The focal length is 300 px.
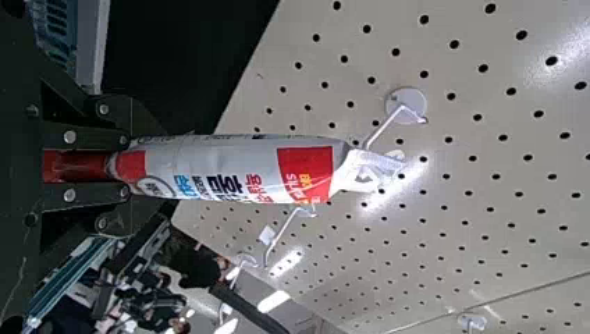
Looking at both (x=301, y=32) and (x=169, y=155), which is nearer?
(x=169, y=155)

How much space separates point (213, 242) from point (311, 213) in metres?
0.204

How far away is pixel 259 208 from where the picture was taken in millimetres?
400

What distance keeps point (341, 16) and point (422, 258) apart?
0.948 ft

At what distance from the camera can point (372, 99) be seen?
26.4 centimetres

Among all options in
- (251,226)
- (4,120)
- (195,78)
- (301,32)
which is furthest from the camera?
(251,226)

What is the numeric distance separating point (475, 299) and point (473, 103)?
0.276 metres

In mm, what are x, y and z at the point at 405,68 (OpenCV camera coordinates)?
(88, -78, 240)

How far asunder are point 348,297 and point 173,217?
30.4cm

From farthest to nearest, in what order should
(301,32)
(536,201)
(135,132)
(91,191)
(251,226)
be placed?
1. (251,226)
2. (536,201)
3. (301,32)
4. (135,132)
5. (91,191)

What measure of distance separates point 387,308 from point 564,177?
30.0 centimetres

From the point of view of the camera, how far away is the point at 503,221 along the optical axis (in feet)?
0.979

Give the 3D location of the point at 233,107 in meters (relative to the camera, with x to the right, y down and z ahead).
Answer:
(-0.065, -0.061, 0.316)

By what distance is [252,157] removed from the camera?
110mm

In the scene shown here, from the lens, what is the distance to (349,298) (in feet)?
1.532

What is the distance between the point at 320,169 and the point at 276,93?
0.200 m

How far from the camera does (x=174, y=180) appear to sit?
11.5 centimetres

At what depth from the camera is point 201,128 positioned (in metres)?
0.375

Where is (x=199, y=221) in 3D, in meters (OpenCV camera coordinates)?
(-0.148, 0.087, 0.464)

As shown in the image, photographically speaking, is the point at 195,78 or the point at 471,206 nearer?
the point at 471,206

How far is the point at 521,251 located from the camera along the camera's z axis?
0.313 meters

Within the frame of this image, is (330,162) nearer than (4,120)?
No

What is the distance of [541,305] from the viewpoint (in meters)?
0.351
